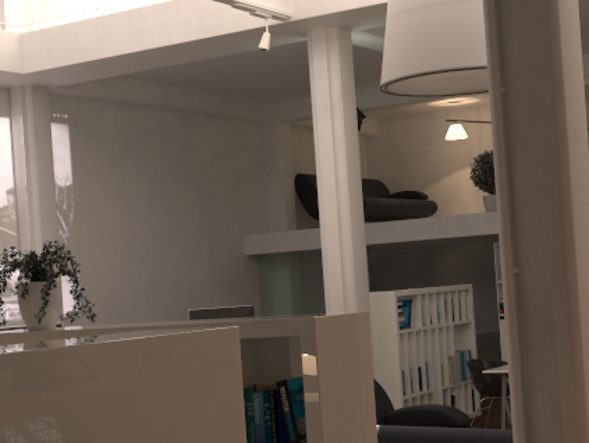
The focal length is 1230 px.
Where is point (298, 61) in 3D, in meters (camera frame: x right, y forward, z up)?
(0.06, 18.30, 2.34)

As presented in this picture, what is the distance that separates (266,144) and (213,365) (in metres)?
17.5

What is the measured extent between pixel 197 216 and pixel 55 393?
1628cm

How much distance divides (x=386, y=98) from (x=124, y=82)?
4829mm

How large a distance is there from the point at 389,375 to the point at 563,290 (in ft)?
28.5

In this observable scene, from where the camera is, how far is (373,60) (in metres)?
18.6

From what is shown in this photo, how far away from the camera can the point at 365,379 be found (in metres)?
6.10

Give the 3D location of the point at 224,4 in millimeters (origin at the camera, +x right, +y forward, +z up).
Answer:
(-795, 14257, 2473)

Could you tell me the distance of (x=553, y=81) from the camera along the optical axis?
6.38 m

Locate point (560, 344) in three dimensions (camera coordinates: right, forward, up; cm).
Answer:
(137, 634, -64)

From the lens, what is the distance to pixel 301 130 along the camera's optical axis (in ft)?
77.4

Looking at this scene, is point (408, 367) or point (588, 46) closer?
point (408, 367)

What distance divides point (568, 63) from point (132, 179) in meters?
13.2

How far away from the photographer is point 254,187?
22.0 m

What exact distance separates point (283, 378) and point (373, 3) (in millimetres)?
7634

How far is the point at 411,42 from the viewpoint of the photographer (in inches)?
388

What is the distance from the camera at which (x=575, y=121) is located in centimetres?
650

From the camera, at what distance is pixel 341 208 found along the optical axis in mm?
14286

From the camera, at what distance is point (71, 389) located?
4278 millimetres

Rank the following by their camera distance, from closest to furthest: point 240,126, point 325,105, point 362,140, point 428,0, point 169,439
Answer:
point 169,439 < point 428,0 < point 325,105 < point 240,126 < point 362,140

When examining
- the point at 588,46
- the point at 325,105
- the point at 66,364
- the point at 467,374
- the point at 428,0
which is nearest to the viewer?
the point at 66,364

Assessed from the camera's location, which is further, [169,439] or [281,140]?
[281,140]

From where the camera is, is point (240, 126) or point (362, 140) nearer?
point (240, 126)
